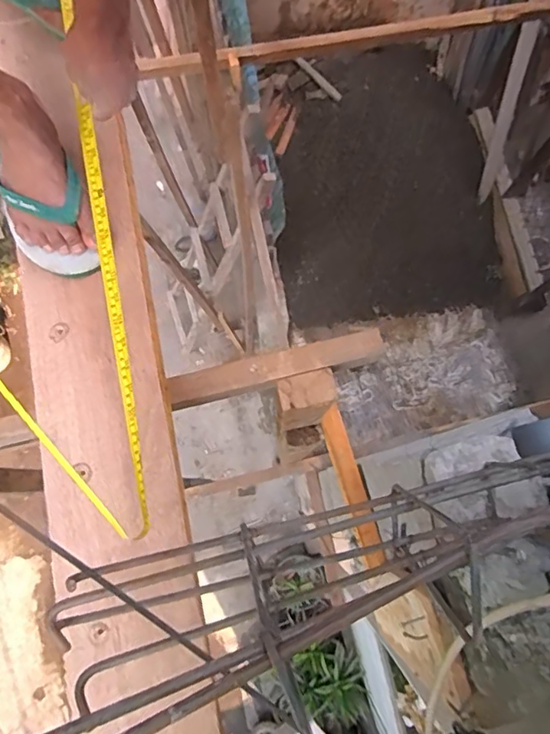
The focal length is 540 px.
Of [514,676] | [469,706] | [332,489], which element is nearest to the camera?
[514,676]

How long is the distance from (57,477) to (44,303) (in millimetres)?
211

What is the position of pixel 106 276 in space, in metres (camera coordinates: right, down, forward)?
(-0.184, -0.098, 0.589)

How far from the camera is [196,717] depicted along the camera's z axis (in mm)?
580

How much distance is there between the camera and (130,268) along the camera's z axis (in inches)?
26.43

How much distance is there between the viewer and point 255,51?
2.090 meters

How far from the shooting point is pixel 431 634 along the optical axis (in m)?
0.723

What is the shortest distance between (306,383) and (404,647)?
0.505m

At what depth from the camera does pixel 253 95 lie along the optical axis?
99.49 inches

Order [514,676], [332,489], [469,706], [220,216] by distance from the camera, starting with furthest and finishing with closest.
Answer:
[220,216], [332,489], [469,706], [514,676]

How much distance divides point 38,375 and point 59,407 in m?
0.048

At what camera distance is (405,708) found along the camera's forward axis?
5.234 ft

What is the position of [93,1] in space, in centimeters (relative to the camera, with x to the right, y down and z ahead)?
(-15.2, -30.7, 45.5)

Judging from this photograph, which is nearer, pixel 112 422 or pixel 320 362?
pixel 112 422

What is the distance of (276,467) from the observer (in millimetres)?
1816

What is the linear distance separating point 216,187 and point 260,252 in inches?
36.67

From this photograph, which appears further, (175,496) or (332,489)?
(332,489)

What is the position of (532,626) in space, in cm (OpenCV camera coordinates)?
(25.8, 25.9, 54.2)

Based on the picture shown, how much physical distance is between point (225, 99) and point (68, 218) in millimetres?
1044

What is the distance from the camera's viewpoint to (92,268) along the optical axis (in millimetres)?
658

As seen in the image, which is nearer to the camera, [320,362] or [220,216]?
[320,362]

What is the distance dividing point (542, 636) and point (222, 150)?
1555mm

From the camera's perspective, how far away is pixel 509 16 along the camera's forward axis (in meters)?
2.227
